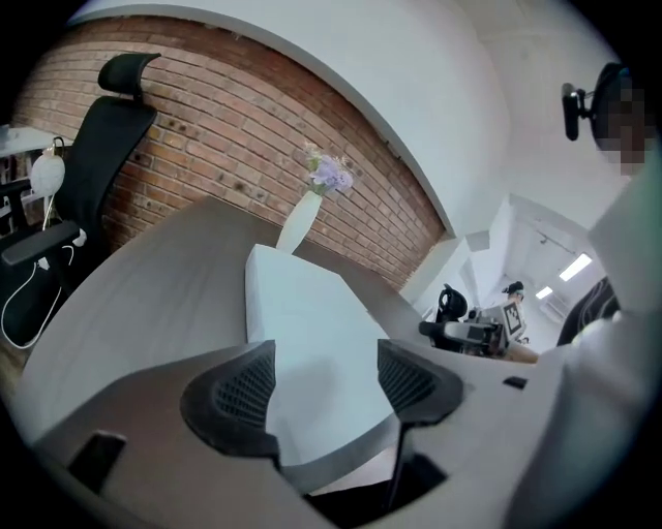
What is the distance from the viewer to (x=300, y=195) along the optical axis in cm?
71.0

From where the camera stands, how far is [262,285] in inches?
8.32

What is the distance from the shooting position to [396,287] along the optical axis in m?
1.444

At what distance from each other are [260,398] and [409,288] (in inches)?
62.19

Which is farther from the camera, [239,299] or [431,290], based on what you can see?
[431,290]

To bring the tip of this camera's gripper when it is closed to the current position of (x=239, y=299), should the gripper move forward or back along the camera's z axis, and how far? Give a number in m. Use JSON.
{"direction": "forward", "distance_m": 0.131}

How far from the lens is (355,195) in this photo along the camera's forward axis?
0.815 meters

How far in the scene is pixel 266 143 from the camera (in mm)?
536

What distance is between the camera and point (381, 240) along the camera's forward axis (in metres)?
1.054

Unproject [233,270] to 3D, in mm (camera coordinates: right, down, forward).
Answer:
(-202, 14, 292)

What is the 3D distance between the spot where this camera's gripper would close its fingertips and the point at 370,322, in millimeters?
205

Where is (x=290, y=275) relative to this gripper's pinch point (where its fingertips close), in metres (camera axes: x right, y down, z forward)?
(-0.085, -0.031, 0.174)

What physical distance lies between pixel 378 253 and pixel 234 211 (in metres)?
0.930

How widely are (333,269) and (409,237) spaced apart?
802mm

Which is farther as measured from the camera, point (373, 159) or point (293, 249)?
point (373, 159)

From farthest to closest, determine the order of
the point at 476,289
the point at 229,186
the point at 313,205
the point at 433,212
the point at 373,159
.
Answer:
the point at 476,289, the point at 433,212, the point at 373,159, the point at 229,186, the point at 313,205

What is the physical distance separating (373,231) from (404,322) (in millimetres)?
599

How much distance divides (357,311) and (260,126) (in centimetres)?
77.4

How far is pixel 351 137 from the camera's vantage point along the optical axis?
2.108 feet

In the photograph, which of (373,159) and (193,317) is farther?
(373,159)

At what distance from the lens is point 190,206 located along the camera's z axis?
38.5 cm

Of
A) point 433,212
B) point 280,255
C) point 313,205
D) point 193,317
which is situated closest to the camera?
point 193,317

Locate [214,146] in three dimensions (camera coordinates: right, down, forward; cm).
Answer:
(-47.7, -48.1, 45.9)

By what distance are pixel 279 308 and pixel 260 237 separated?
1.285 ft

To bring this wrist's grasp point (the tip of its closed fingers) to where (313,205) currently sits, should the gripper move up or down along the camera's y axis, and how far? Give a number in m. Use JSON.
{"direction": "up", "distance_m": 0.225}

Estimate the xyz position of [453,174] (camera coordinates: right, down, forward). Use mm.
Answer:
(827, -606, 812)

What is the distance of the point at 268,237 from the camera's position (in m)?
0.553
